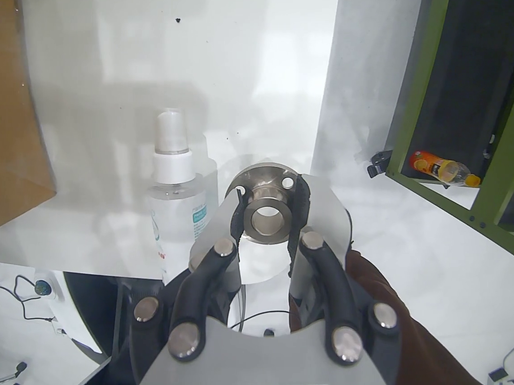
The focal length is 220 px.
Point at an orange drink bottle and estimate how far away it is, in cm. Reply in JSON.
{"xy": [439, 170], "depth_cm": 57.1}
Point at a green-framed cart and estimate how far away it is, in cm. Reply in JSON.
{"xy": [462, 99], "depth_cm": 59.3}
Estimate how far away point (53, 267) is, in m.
0.205
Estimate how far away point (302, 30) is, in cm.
13.3
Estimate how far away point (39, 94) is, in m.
0.142
